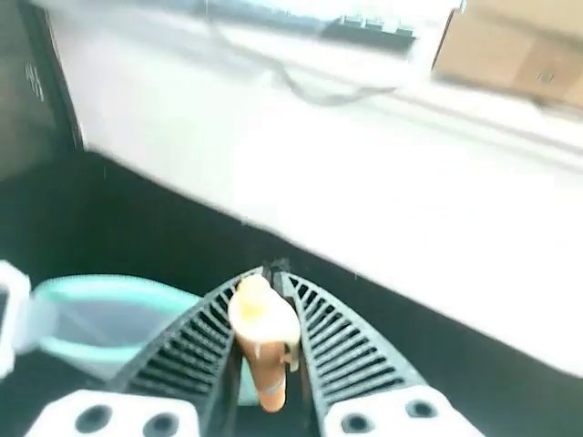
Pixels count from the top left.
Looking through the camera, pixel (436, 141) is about 17.3 inches away.
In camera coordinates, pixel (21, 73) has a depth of 26.3 inches.
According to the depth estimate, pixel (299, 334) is 4.1 inches from the camera.
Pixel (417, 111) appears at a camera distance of 16.9 inches.
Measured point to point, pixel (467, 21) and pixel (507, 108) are 3.4 inches apart.
